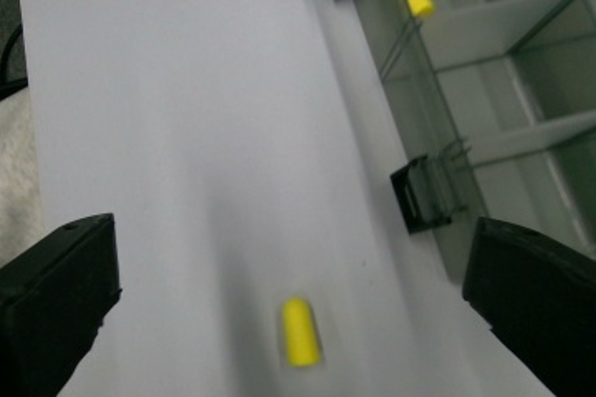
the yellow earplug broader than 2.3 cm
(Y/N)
N

